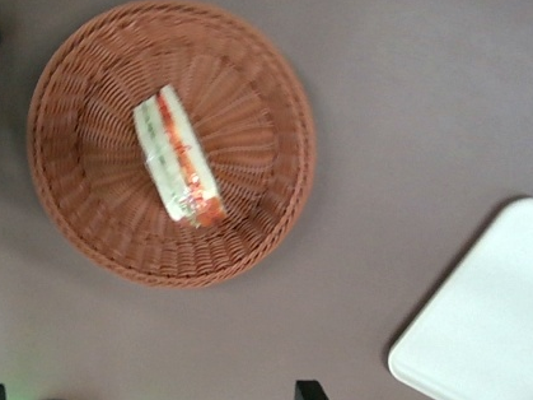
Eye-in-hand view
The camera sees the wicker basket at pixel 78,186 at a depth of 551 mm.
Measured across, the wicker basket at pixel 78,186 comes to 290 mm.
